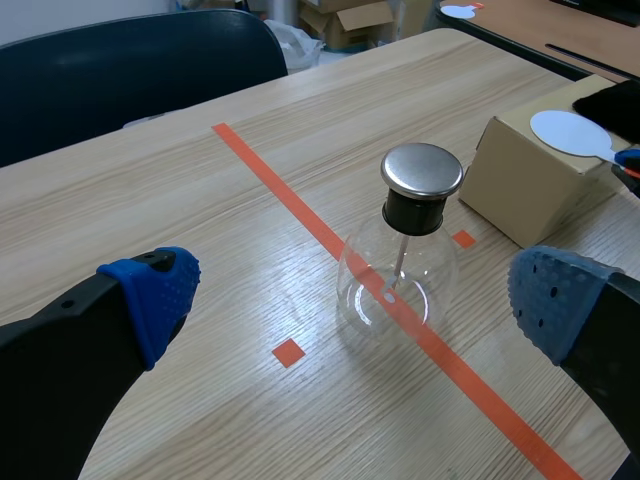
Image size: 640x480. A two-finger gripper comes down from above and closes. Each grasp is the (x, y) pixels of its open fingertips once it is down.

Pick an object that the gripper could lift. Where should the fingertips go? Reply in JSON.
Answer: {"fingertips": [[351, 195], [472, 215]]}

